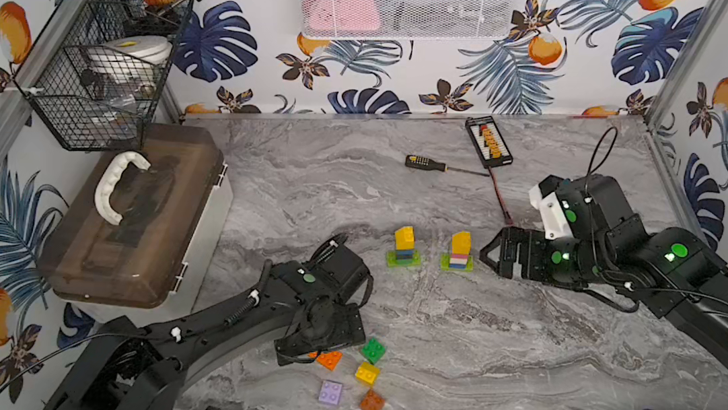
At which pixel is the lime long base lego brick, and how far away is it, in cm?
(393, 258), 96.6 cm
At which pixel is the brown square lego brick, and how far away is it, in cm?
(373, 404), 81.4 cm
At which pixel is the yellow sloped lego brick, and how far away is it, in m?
(368, 372), 0.827 m
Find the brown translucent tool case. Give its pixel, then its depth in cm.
(144, 193), 85.9 cm
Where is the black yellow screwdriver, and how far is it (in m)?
(412, 160), 1.117 m
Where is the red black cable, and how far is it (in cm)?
(494, 179), 111.3 cm
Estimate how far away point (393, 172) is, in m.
1.131
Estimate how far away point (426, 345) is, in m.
0.885
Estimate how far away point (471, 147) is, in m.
1.176
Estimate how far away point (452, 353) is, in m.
0.875
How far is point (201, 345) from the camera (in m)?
0.488
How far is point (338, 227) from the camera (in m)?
1.034
